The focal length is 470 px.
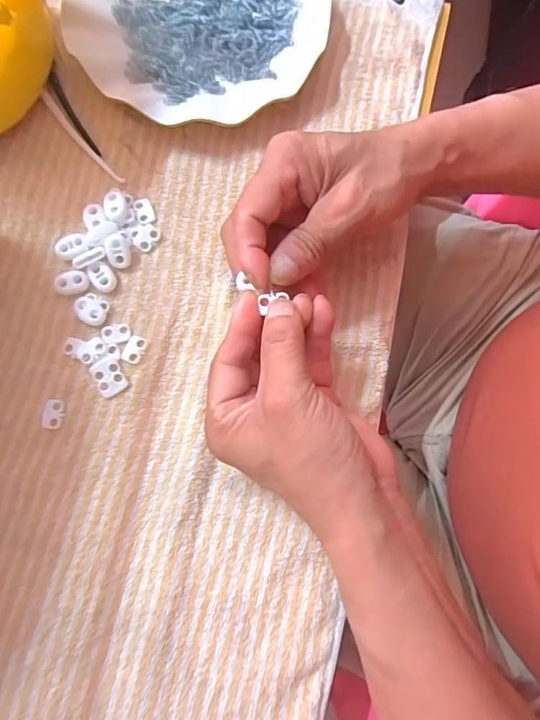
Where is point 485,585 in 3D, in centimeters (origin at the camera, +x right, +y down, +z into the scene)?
(13.8, 14.4, 30.1)

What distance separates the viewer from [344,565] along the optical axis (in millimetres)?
219

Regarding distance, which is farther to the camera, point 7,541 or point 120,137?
point 120,137

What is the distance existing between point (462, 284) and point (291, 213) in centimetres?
18.9

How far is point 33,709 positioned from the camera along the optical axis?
0.871 feet

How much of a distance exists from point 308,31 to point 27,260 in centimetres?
26.1

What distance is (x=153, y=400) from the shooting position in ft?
0.992

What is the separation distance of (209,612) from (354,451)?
5.54 inches

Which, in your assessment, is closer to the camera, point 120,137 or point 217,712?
point 217,712

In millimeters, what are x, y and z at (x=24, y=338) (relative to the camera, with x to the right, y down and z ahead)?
(-160, -14, 307)

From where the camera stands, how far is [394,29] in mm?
364

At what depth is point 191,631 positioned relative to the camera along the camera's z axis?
10.87 inches

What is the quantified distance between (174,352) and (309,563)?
15.6 centimetres

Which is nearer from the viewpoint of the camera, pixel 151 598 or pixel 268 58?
pixel 151 598

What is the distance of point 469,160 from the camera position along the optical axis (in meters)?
0.273

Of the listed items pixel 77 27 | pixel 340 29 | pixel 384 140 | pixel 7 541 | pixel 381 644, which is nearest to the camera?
pixel 381 644

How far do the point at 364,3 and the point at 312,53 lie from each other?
0.082 metres

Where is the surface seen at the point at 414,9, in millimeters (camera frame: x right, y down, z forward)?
(113, -275, 370)

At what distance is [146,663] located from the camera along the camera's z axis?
0.269m

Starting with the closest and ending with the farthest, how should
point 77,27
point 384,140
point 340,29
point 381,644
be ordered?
point 381,644 → point 384,140 → point 77,27 → point 340,29

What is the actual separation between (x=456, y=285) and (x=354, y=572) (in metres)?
0.272

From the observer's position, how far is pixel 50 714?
26.5 centimetres

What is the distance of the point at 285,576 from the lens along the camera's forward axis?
0.282 m
